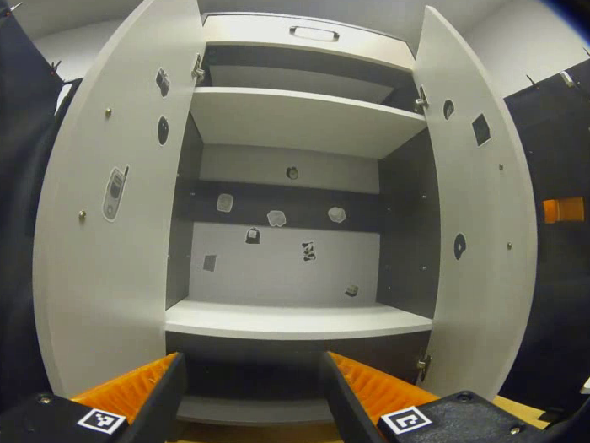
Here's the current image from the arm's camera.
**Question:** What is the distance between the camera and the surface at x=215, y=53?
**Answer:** approx. 48.4 cm

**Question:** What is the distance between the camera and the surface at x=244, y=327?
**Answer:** approx. 37.6 cm

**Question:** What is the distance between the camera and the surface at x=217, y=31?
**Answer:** approx. 44.6 cm

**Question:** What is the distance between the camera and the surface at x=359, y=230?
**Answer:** approx. 70.2 cm

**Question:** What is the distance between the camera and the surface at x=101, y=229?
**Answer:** approx. 18.4 cm

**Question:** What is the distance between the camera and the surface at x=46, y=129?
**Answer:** approx. 66.6 cm

